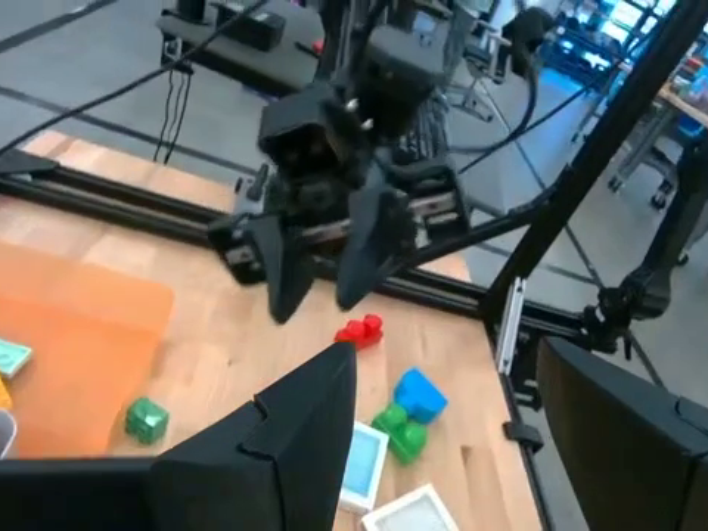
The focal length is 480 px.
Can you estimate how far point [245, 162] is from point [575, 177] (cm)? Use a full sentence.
Point [575, 177] and point [245, 162] sit about 217.9 centimetres from each other.

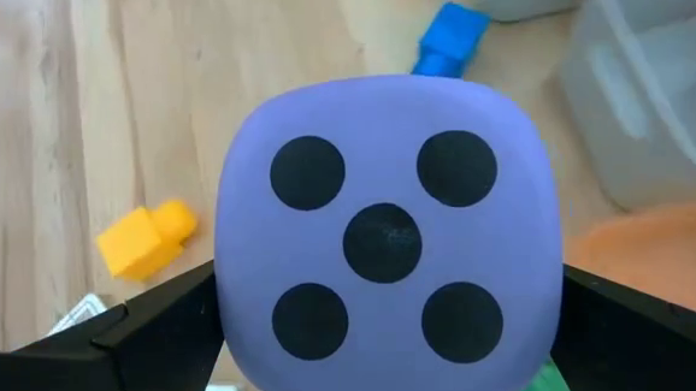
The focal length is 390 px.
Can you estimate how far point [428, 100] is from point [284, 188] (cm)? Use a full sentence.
Point [284, 188] and point [428, 100] sit about 3.6 centimetres from each other.

